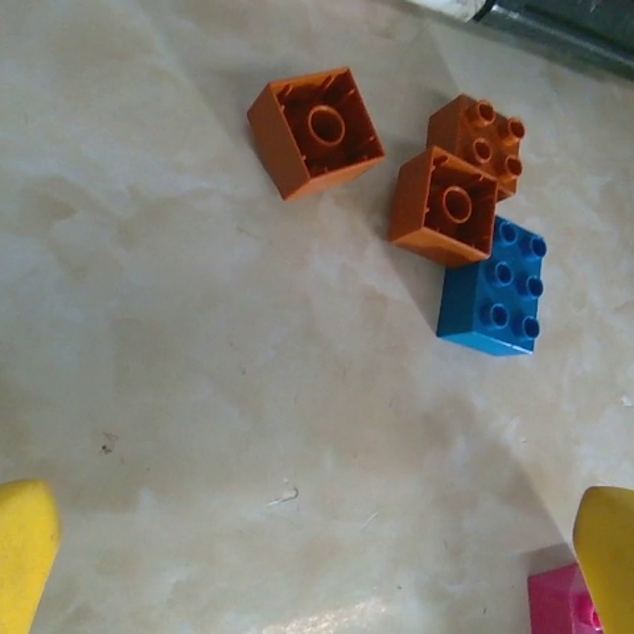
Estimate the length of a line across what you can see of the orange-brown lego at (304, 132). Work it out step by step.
True size ≈ 3.7 cm
Endpoints: (258, 149), (366, 111)
Apparent size = √((366 − 258)² + (149 − 111)²) = 114 px
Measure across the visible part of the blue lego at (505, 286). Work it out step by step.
True size ≈ 3.7 cm
Endpoints: (444, 278), (542, 292)
Apparent size = √((542 − 444)² + (292 − 278)²) = 99 px
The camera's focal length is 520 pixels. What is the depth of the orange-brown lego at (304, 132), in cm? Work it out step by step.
Depth = focal length × true size / apparent size = 520 × 3.7 / 114 = 16.9 cm
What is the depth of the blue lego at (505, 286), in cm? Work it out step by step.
Depth = focal length × true size / apparent size = 520 × 3.7 / 99 = 19.4 cm
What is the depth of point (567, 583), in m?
0.197
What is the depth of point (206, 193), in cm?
16.4
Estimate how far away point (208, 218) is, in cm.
16.3
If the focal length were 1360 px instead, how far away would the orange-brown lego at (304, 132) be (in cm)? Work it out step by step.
Depth = focal length × true size / apparent size = 1360 × 3.7 / 114 = 44.1 cm
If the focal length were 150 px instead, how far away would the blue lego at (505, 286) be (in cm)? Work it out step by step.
Depth = focal length × true size / apparent size = 150 × 3.7 / 99 = 5.6 cm
